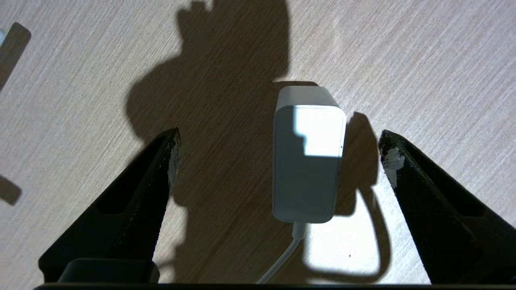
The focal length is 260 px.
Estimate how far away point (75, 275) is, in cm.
5.4
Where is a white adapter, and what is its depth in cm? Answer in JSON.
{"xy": [308, 116], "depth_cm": 9.9}
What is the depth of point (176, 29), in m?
0.164
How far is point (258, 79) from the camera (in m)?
0.159
